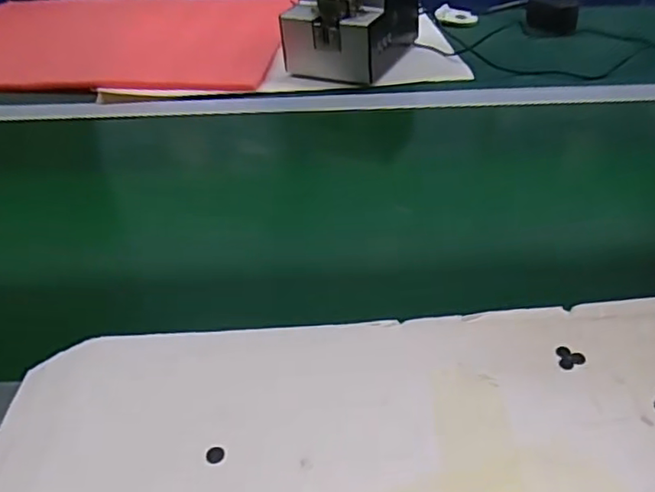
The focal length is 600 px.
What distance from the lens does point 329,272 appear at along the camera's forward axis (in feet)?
4.394

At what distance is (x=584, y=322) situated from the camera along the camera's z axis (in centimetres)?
41.3

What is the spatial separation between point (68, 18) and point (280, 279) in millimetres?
645

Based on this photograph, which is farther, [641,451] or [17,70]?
[17,70]

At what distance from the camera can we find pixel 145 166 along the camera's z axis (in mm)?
1329

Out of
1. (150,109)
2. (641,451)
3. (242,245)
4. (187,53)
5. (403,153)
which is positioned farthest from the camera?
(242,245)

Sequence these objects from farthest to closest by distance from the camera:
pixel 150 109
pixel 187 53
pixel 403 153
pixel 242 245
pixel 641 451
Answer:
pixel 242 245 → pixel 403 153 → pixel 187 53 → pixel 150 109 → pixel 641 451

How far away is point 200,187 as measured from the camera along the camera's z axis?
4.548 ft

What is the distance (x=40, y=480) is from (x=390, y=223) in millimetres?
1006

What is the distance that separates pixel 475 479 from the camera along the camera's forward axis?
32.9 cm

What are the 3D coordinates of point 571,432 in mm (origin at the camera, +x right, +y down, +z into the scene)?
(144, 111, 346)

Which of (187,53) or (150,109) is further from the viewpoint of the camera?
(187,53)

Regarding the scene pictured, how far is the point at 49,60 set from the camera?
3.010 ft

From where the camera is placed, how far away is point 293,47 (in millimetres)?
789

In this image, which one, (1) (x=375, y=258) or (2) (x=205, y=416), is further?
(1) (x=375, y=258)

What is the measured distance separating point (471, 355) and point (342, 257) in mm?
937

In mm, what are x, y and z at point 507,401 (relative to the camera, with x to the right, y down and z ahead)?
(112, 97, 367)

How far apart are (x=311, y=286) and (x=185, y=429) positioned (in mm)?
984

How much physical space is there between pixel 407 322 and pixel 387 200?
874 mm

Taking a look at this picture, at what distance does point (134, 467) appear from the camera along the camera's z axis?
35.4 centimetres

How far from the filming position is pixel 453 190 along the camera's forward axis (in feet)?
4.091

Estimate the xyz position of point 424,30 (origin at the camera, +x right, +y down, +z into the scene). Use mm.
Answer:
(146, -321, 896)

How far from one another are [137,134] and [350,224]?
1.596 ft
